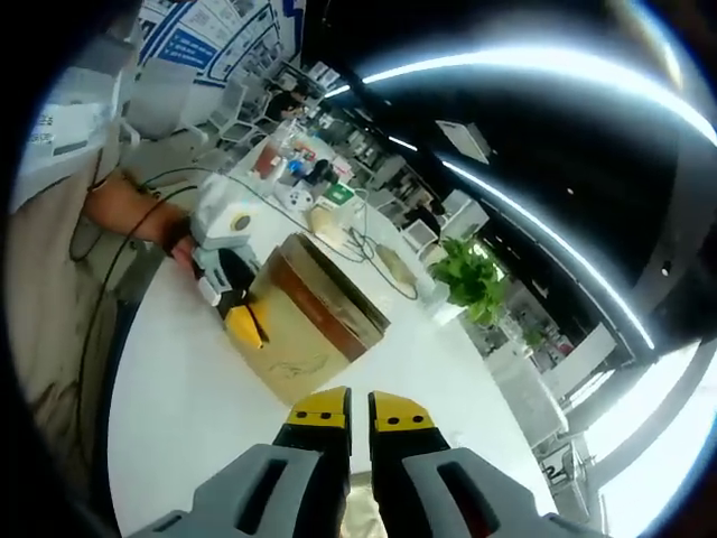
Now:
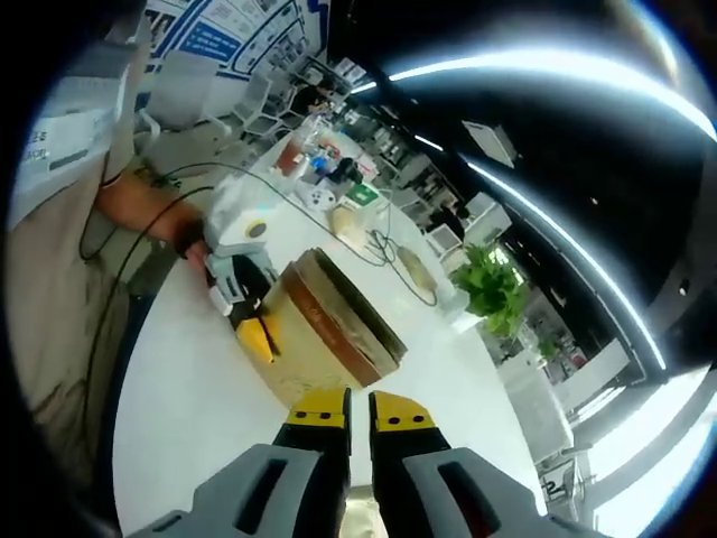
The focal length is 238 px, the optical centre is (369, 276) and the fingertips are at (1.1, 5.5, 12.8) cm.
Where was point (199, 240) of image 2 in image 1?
[186, 236]
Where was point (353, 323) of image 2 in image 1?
[338, 299]
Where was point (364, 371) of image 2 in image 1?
[351, 345]
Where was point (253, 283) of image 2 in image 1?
[239, 275]
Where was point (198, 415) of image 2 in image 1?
[191, 407]
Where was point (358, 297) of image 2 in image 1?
[342, 277]
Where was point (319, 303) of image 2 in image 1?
[305, 283]
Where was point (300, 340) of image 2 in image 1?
[288, 323]
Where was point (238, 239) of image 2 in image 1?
[224, 232]
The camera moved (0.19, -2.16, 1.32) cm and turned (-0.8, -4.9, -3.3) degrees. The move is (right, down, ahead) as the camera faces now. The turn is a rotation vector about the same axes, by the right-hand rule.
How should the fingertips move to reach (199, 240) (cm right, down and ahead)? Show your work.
In image 1: (186, 236)
Lens distortion: too large to triangulate
Depth by eye ~ 23.0 cm
Right of the camera ~ -20.4 cm
Down from the camera ~ -4.4 cm
From the fingertips = (right, down, depth) - fingertips = (-20.4, -4.4, 23.0) - (1.1, 5.5, 12.8) = (-21.5, -9.9, 10.2) cm
Between the fingers? no
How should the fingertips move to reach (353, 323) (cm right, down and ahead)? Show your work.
In image 1: (338, 299)
Lens distortion: small
With the camera's turn undone = (338, 299) rotated by (0.8, 4.9, 3.3) degrees = (357, 294)
Disparity in y = 294 - 323 = -29 px
Pixels from centre = 294 - 276 = 18 px
Depth = (focal length * move down - pixels from centre * move ahead) / disparity = (238 * (-2.16) - 18 * 1.32) / (-29) = (-514.08 - 23.76) / (-29) = -537.84 / (-29) = 18.5 cm
Right of the camera = (x - centre x) * depth / focal length = (353 - 369) * 18.5 / 238 = -1.2 cm
Down from the camera = (y - centre y) * depth / focal length = (323 - 276) * 18.5 / 238 = 3.7 cm
From the fingertips = (right, down, depth) - fingertips = (-1.2, 3.7, 18.5) - (1.1, 5.5, 12.8) = (-2.3, -1.8, 5.7) cm
Between the fingers? no
